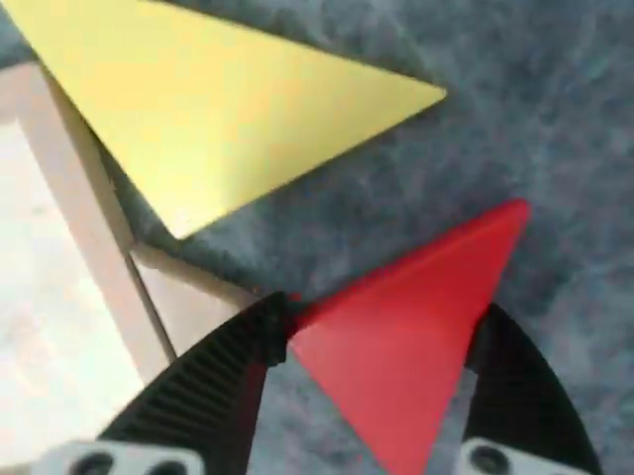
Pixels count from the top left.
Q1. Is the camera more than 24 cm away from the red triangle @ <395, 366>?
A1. no

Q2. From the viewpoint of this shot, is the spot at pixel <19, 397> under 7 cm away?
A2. no

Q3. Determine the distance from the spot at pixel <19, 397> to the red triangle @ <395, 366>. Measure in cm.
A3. 11.0 cm

